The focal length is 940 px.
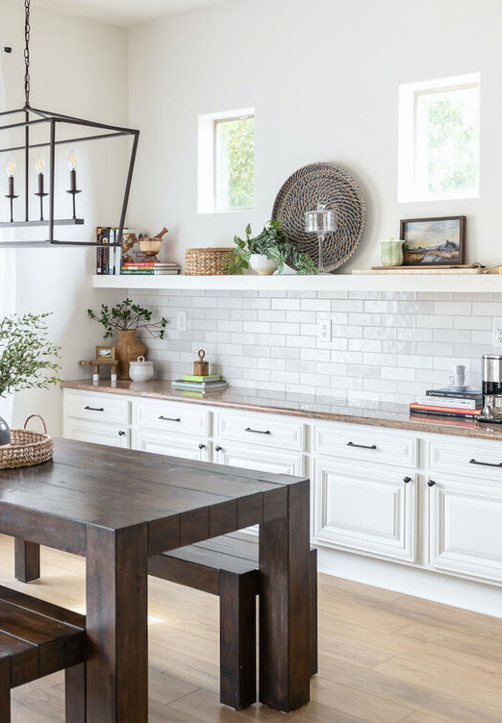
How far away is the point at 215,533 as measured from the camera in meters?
2.91

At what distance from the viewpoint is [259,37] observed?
5267 millimetres

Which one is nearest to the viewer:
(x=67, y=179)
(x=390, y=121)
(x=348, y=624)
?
(x=348, y=624)

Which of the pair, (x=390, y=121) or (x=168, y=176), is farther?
(x=168, y=176)

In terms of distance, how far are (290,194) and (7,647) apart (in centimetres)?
324

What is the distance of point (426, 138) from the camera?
15.7ft

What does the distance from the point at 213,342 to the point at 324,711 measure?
2838mm

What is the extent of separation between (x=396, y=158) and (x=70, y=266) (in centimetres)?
216

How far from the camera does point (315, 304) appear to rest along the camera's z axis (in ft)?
17.0

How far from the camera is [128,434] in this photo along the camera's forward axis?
538 cm

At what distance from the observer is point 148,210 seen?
5.96 m

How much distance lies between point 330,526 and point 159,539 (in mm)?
1979

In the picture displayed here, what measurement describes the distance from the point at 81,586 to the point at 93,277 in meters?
2.11

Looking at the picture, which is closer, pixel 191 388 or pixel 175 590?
pixel 175 590

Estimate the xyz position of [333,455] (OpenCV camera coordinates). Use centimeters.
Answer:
(39, 45, 450)

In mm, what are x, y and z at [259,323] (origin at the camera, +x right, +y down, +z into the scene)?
(47, -219, 5444)

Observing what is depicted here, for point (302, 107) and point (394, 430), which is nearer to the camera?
point (394, 430)

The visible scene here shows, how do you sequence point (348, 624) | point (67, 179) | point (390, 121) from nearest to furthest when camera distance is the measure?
point (348, 624), point (390, 121), point (67, 179)

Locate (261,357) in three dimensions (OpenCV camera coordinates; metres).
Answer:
(0.06, -0.03, 5.43)

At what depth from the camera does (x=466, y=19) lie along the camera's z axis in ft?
14.6

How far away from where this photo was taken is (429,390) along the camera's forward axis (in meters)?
4.52

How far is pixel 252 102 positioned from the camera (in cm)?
532

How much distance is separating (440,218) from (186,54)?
6.76 ft
